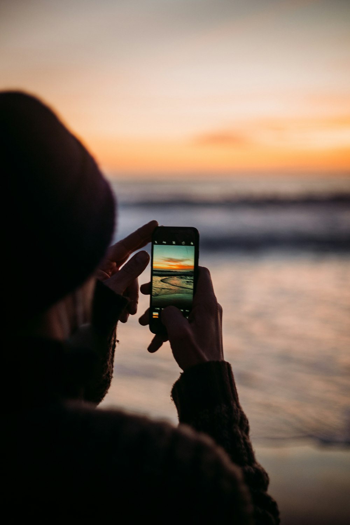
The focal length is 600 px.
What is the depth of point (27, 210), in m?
0.397
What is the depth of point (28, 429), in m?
0.399
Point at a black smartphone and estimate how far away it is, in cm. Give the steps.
Location: (172, 271)
Endpoints: (163, 334), (180, 227)
Apparent size = √((180 - 163)² + (334 - 227)²) = 108 px
Physical size ≈ 13.0 cm
Distance from the camera = focal length × physical size / apparent size = 600 × 13.0 / 108 = 72.2 cm
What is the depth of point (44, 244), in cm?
40.2
